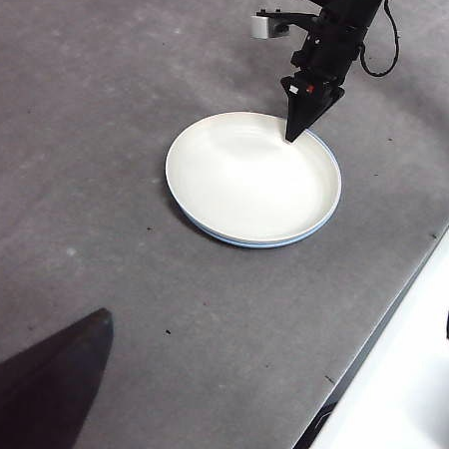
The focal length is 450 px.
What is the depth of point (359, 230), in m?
0.532
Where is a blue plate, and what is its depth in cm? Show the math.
Location: (255, 242)
Opposite edges: (166, 180), (341, 180)
Span in pixels = 341 - 166 = 175 px
True span ≈ 20.3 cm
Depth = focal length · true span / span in pixels = 450 · 20.3 / 175 = 52.2 cm
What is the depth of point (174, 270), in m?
0.470
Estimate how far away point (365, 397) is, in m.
0.418
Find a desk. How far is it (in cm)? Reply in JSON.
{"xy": [75, 119], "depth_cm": 58.0}
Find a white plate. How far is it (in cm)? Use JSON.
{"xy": [248, 176], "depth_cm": 54.8}
